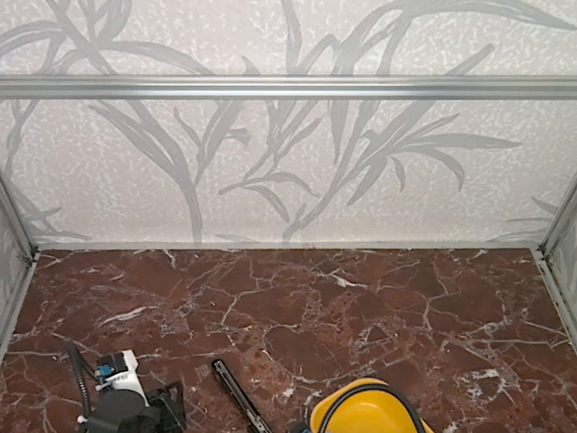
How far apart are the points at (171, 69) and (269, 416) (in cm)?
63.3
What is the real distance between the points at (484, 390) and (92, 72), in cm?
90.7
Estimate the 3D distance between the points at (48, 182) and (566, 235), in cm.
113.0
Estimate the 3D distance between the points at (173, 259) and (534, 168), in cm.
78.9
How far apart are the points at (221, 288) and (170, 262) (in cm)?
14.1
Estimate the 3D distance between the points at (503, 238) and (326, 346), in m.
0.540
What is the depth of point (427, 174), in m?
1.145
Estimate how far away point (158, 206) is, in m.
1.194
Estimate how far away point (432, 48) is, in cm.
93.6
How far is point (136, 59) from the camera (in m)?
0.946
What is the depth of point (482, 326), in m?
1.108
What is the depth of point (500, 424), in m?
0.969
